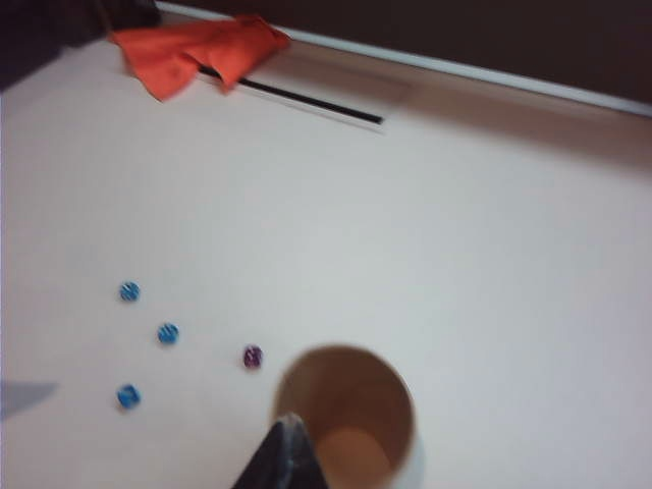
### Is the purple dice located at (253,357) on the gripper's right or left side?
Left.

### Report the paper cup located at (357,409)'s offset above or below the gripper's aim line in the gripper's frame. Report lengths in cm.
The up/down move of the end effector in its own frame that lines it up with the paper cup located at (357,409) is 16.0 cm down.

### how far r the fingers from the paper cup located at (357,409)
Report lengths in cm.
Approximately 20.9 cm.

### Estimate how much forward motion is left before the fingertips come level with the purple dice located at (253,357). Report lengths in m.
0.189 m or so.

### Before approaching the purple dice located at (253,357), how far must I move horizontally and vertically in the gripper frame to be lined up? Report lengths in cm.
You'd move 5.4 cm to the left and 17.4 cm down.

